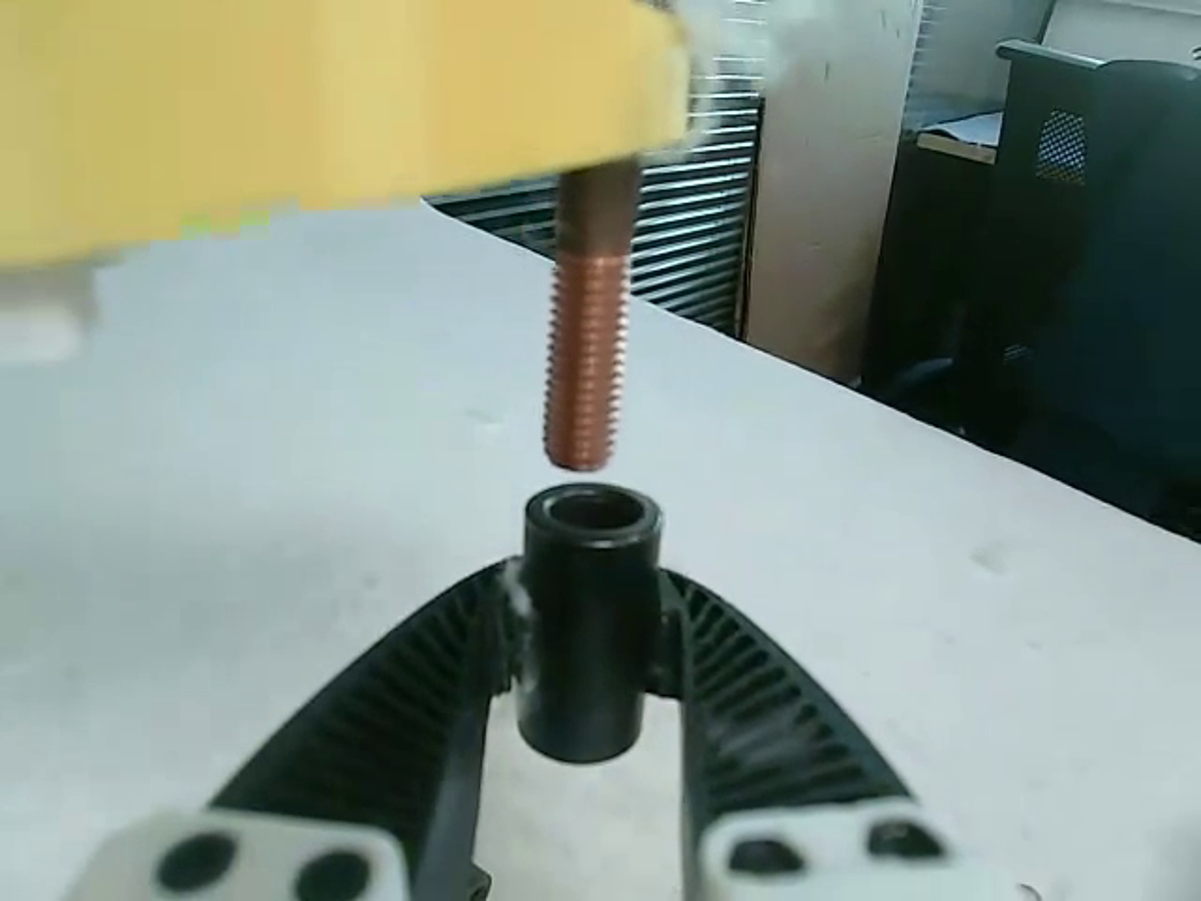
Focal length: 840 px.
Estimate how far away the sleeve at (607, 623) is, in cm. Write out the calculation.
Real size: about 2.2 cm
Endpoints: (511, 623), (661, 623)
Size in the image = 661 - 511 = 150 px
Distance from the camera = focal length * real size / size in the image = 840 * 2.2 / 150 = 12.3 cm
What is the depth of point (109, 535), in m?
0.317
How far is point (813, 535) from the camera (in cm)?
36.9
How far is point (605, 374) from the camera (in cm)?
10.0
